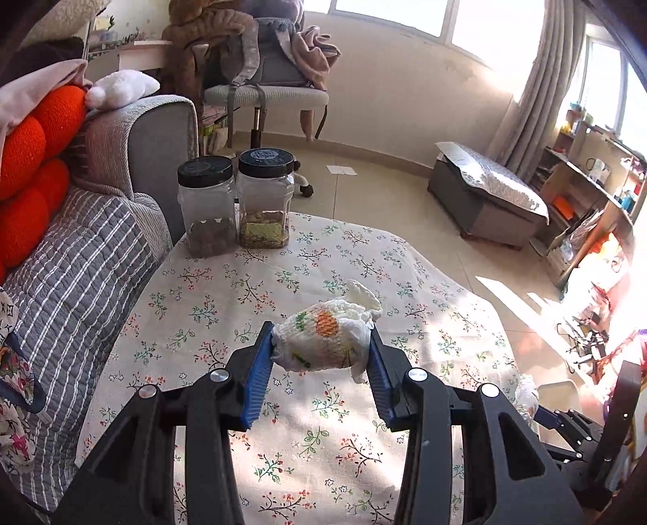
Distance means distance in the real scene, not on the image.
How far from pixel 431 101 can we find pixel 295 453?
1888 mm

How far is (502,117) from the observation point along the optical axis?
3.941ft

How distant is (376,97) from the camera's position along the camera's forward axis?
4.427 ft

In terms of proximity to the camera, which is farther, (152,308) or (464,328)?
(464,328)

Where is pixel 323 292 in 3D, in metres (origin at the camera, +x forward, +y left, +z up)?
(0.395, -0.008, -0.040)

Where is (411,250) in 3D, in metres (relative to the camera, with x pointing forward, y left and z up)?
(0.537, -0.211, 0.040)

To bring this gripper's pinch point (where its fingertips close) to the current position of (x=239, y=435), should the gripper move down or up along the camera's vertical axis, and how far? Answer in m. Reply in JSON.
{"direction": "down", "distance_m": 0.154}

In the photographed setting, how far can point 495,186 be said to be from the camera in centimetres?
91.8

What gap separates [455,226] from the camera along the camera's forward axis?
3.951ft

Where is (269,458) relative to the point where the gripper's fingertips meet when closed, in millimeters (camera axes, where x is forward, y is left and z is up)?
(80, 54, -175)

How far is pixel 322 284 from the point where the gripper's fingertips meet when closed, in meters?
0.275

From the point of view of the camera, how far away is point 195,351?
28.6cm

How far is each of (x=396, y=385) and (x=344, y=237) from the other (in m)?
0.445

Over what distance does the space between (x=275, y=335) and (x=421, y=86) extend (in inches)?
71.42

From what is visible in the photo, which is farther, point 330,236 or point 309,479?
point 330,236

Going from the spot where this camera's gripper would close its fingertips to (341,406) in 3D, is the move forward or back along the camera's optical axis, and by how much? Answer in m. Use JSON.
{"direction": "forward", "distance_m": 0.140}

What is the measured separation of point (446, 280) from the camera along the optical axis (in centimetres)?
50.8

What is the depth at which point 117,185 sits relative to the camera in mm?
287

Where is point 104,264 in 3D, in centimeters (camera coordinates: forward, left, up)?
(25.1, 29.8, 0.4)

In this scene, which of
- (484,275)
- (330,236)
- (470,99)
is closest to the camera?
(330,236)

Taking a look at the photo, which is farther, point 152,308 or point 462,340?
point 462,340

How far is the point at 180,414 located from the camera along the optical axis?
2.39 inches

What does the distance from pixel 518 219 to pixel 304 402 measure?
138.1 centimetres

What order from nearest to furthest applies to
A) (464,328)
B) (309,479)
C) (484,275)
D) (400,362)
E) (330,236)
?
(400,362) → (309,479) → (464,328) → (330,236) → (484,275)

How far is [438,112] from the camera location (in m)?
1.335

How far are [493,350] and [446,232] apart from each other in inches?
36.82

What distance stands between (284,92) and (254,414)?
0.929 meters
